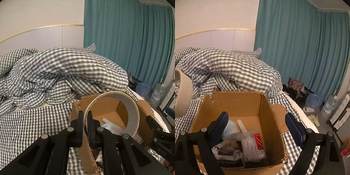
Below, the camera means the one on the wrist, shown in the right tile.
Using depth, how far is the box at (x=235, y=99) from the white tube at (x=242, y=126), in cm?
~13.3 centimetres
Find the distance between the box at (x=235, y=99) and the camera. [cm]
~37.7 centimetres
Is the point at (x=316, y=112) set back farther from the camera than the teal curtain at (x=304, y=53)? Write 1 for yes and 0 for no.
0
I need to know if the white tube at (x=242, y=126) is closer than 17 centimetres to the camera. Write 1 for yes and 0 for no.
0
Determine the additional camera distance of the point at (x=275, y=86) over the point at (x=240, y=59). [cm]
~8.2 centimetres
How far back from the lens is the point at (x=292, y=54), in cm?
~175.2 centimetres
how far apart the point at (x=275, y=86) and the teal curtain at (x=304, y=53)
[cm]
~188.4 centimetres
